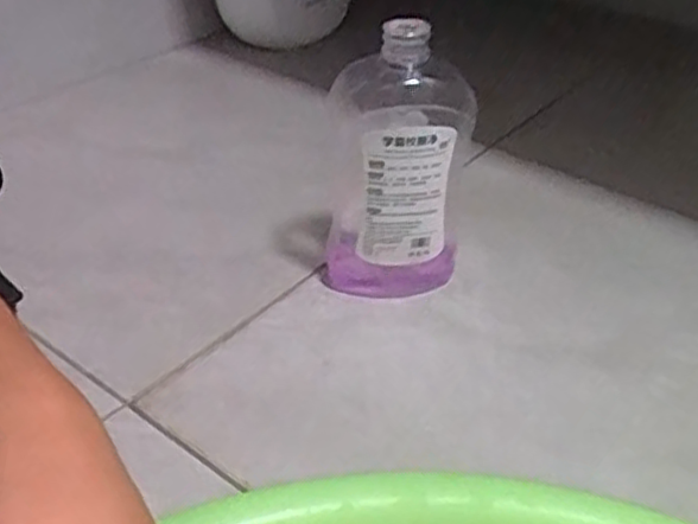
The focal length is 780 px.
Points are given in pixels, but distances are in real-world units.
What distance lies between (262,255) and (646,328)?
266 millimetres

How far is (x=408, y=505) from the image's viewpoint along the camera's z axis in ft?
0.79

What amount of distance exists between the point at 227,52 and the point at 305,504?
2.270 feet

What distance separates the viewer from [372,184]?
0.47 meters

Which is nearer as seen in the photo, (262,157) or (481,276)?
(481,276)

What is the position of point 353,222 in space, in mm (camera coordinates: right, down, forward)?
(3, -25, 502)

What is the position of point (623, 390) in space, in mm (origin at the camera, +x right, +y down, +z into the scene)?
(162, 76, 463)

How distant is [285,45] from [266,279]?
392mm

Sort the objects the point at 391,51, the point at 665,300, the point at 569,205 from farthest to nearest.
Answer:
the point at 569,205, the point at 665,300, the point at 391,51

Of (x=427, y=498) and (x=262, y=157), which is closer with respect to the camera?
(x=427, y=498)

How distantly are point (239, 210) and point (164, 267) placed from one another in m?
0.09

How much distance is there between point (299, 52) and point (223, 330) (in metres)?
0.44

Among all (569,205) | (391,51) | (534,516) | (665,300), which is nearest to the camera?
(534,516)

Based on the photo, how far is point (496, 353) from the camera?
0.49 metres

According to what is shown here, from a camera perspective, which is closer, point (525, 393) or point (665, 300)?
point (525, 393)

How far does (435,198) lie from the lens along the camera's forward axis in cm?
48.0

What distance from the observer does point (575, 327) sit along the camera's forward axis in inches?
19.74

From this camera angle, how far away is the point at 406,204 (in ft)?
1.56

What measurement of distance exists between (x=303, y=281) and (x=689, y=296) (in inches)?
10.17

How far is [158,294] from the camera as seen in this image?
1.758ft

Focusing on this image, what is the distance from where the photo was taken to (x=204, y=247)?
582 millimetres

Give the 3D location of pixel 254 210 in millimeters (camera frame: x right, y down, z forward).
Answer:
(-75, -41, 623)

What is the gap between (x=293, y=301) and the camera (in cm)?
52.3
